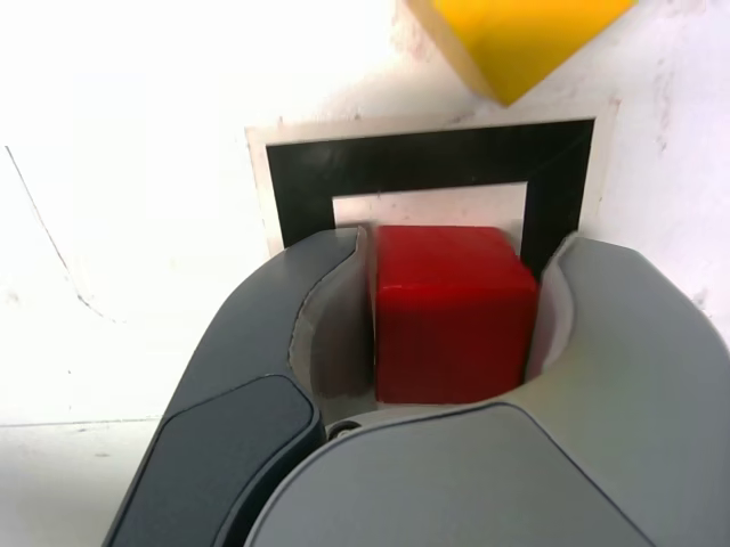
how far is it the red cube at 455,313 to the yellow cube at 519,39
Tell me briefly.
=> Best guess: 0.062 m.
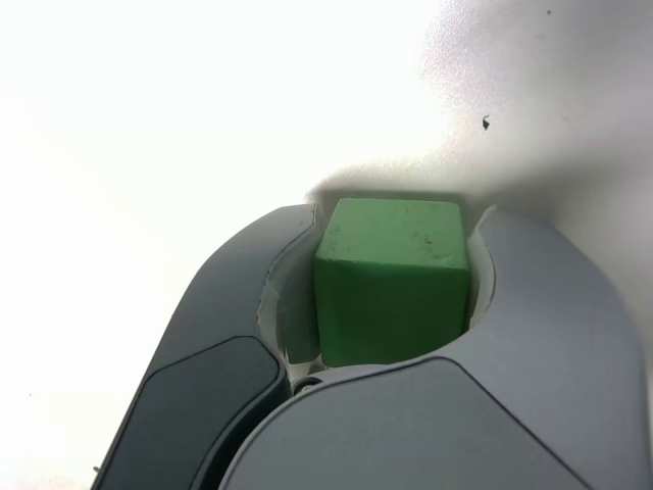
how far is it point 380,121 to the small solid green cube at 393,281
Tell me briefly.
=> Best guess: 0.059 m.
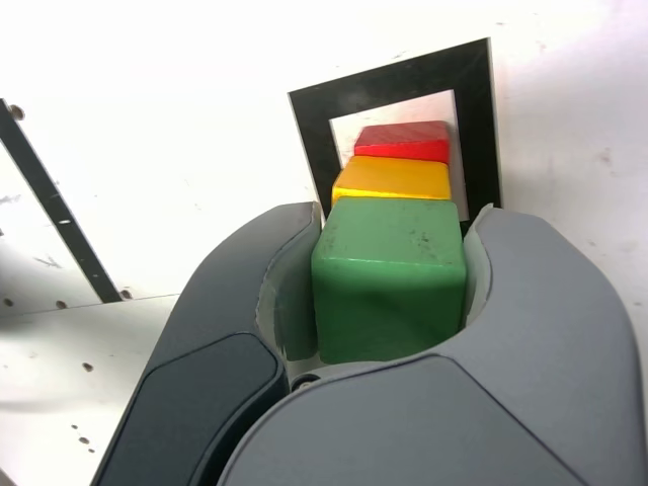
how far is it point 39,298 to point 543,101
Tell me briefly.
=> Best guess: 0.369 m.
